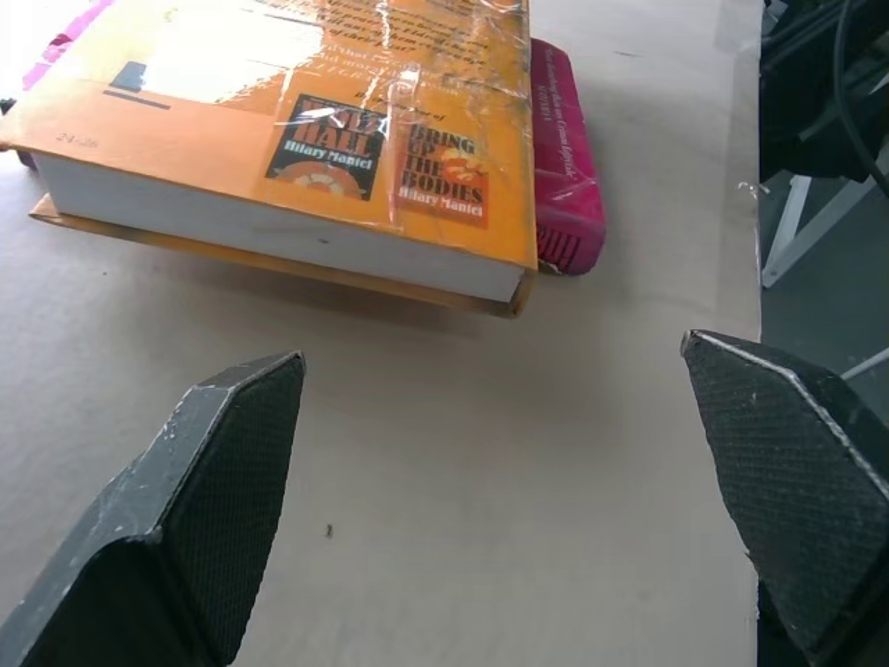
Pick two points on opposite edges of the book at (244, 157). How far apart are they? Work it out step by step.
Real size: about 14.8 cm
Edges: (35, 157), (532, 157)
Apparent size = 532 - 35 = 497 px
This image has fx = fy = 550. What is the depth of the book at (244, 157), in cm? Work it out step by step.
Depth = focal length * real size / apparent size = 550 * 14.8 / 497 = 16.4 cm
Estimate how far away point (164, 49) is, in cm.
17.4
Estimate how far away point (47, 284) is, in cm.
18.2
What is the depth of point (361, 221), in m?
0.156
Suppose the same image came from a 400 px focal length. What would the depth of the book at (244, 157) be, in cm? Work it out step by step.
Depth = focal length * real size / apparent size = 400 * 14.8 / 497 = 11.9 cm
